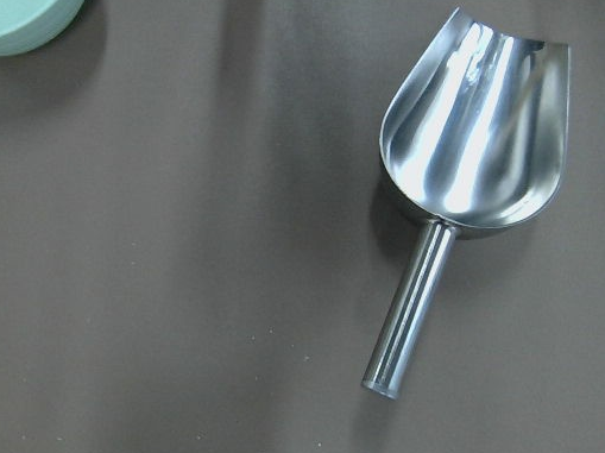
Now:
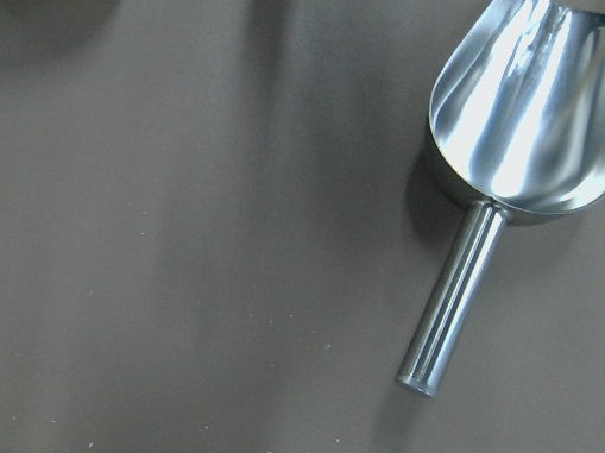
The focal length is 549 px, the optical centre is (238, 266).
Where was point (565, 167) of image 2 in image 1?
[509, 182]
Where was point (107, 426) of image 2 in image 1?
[108, 441]
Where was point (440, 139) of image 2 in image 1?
[394, 166]
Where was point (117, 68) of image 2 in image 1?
[103, 115]
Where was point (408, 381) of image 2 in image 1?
[371, 385]
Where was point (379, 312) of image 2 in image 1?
[351, 324]
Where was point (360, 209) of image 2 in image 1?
[329, 231]
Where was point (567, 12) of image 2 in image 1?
[508, 37]
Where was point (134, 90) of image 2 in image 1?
[120, 135]
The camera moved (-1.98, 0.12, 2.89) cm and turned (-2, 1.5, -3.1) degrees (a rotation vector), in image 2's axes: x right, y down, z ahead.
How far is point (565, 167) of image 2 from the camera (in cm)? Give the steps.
Match in image 1: (509, 182)
Lens distortion: small
Without the rotation = (509, 182) rotated by (2, -1.5, 3.1) degrees = (497, 178)
Parallax in x = 497 − 565 = -68 px
Pixels from centre = 497 − 238 = 259 px
Depth = (focal length × move right − pixels from centre × move ahead) ÷ parallax = (549 × (-1.98) − 259 × 2.89) ÷ (-68) = (-1087.02 − 748.51) ÷ (-68) = -1835.53 ÷ (-68) = 27.0 cm
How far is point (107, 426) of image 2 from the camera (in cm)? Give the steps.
Match in image 1: (108, 441)
Lens distortion: small
Without the rotation = (108, 441) rotated by (2, -1.5, 3.1) degrees = (85, 414)
Parallax in x = 85 − 107 = -22 px
Pixels from centre = 85 − 238 = -153 px
Depth = (focal length × move right − pixels from centre × move ahead) ÷ parallax = (549 × (-1.98) − (-153) × 2.89) ÷ (-22) = (-1087.02 − (-442.17)) ÷ (-22) = -644.85 ÷ (-22) = 29.3 cm
